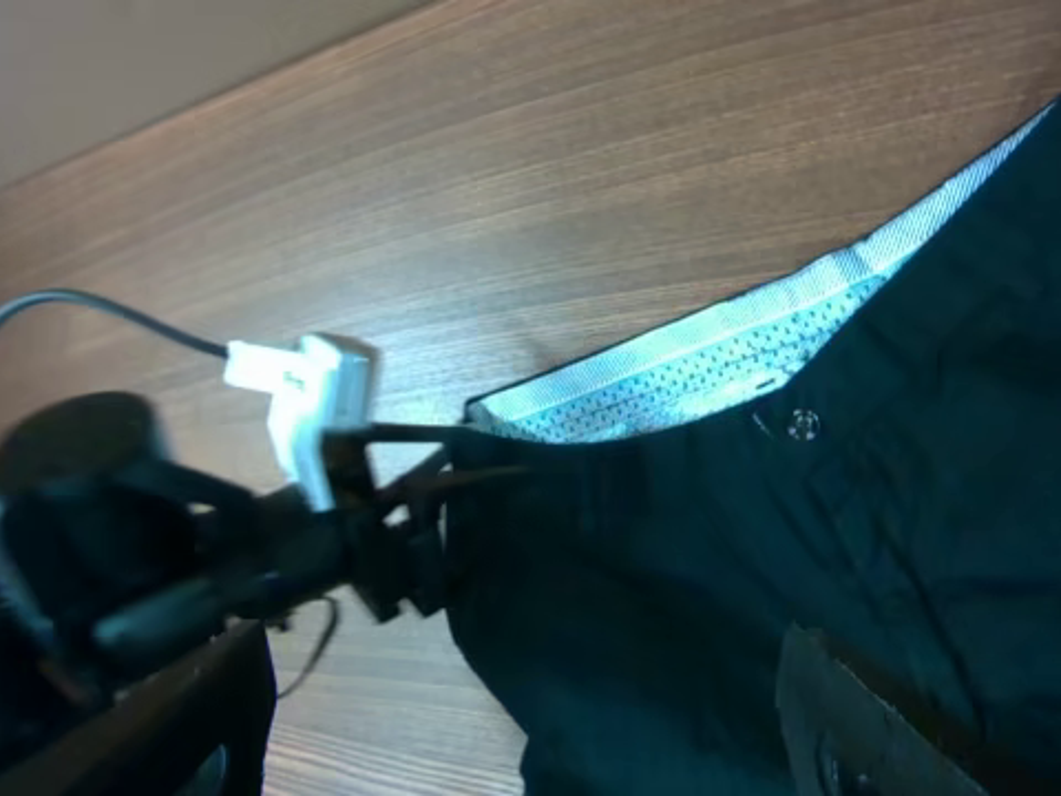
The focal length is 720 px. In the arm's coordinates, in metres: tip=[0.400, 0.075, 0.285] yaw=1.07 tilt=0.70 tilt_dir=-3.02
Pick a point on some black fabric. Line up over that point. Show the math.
Black fabric: at (1002, 529)
Where the gripper would land: (797, 532)
Gap right in the image ≈ 0.085 m
Gap up in the image ≈ 0.005 m
Image right, in the arm's axes = (cos(yaw), sin(yaw)) = (cos(1.07), sin(1.07)) = (0.480, 0.877)
Image up, in the arm's axes = (-sin(yaw), cos(yaw)) = (-0.877, 0.480)
Move = gap right × image right + gap up × image up = 0.085 × (0.480, 0.877) + 0.005 × (-0.877, 0.480) = (0.036, 0.077) m
Target = tip + move = (0.400, 0.075) + (0.036, 0.077) = (0.436, 0.152) m
Distance to move = √(0.036² + 0.077²) = 0.085 m
Lined up before moving (within 0.02 m)? 0.085 ≥ 0.02, so no
